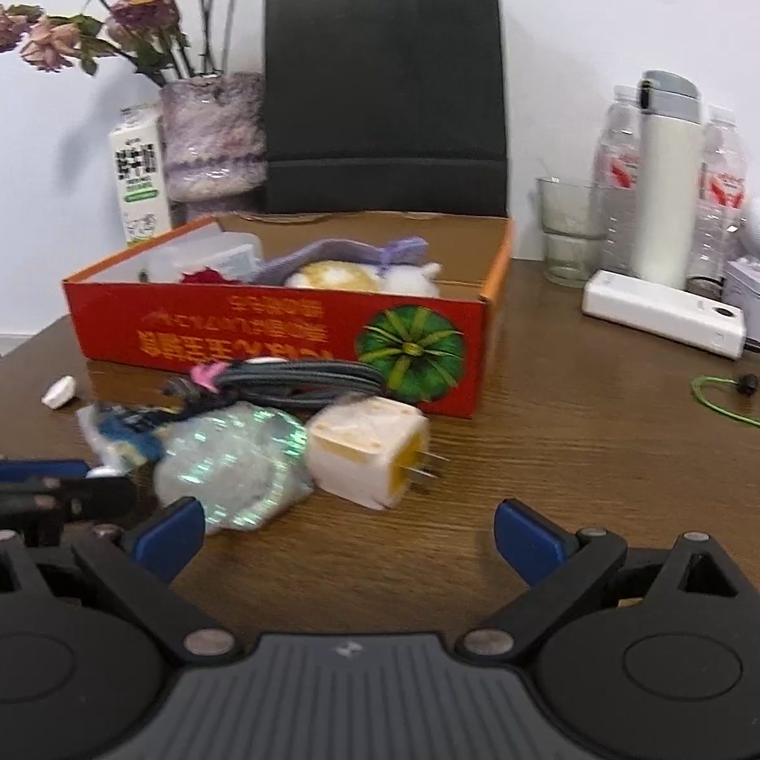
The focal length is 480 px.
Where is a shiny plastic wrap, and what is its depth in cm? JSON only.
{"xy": [238, 458], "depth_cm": 18.2}
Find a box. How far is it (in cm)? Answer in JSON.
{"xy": [174, 328], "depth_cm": 30.4}
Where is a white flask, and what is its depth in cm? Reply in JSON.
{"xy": [668, 100], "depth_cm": 29.2}
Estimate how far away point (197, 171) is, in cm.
47.3
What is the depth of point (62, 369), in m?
0.356
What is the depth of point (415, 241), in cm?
34.7
